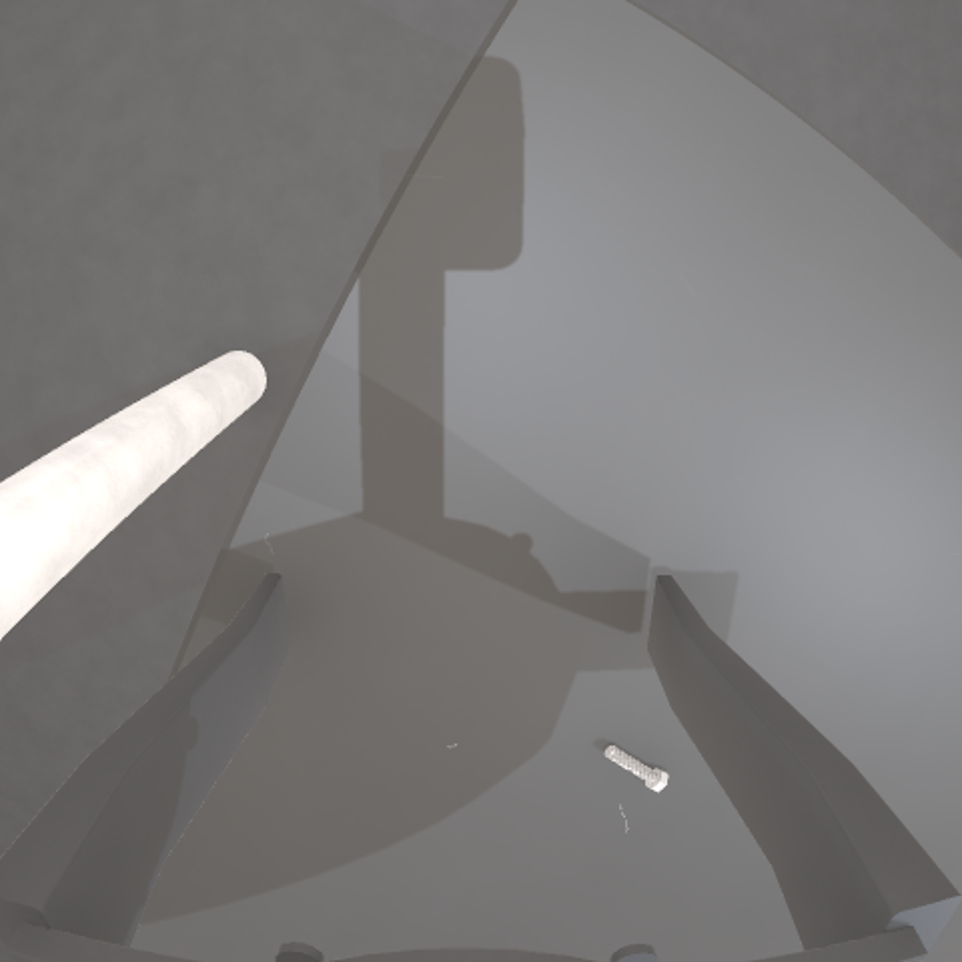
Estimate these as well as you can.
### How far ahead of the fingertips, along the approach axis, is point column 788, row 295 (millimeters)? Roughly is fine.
6

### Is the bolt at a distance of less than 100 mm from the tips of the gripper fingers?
yes

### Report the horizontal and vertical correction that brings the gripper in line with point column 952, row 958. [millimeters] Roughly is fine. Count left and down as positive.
[-263, 242]

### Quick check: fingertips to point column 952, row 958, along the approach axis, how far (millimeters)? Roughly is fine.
13

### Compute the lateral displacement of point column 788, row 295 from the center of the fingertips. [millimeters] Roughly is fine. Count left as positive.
-76

